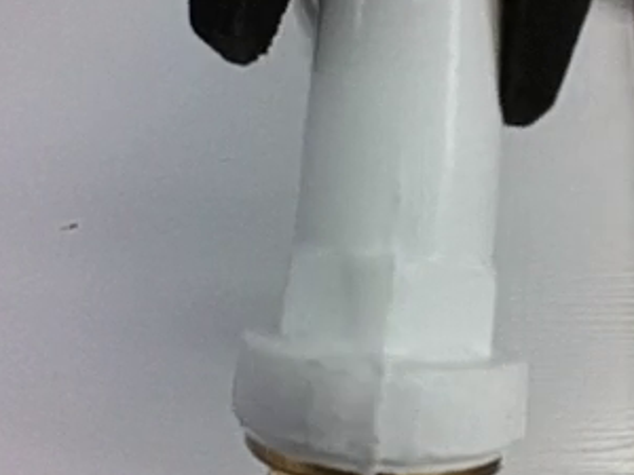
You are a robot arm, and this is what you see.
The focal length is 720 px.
Operator: Estimate the camera's range to the point at (542, 450).
Robot: 0.368 m.
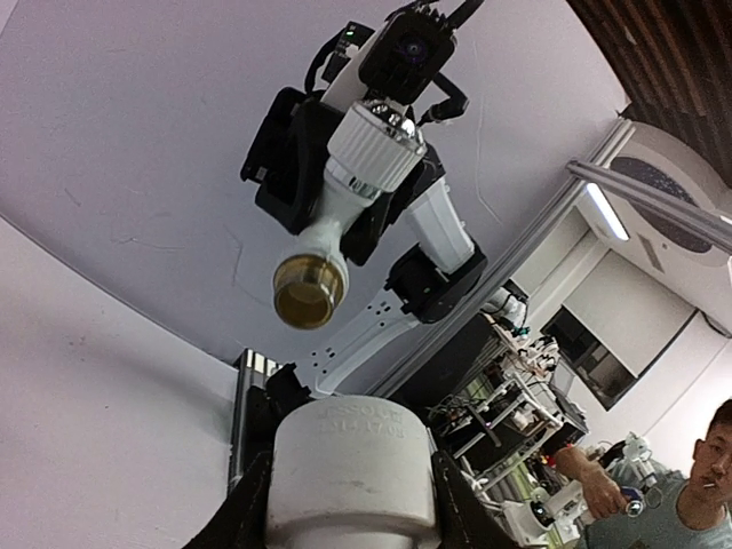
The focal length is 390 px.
Operator: Estimate the camera's range to the point at (639, 263).
Robot: 4.296 m.
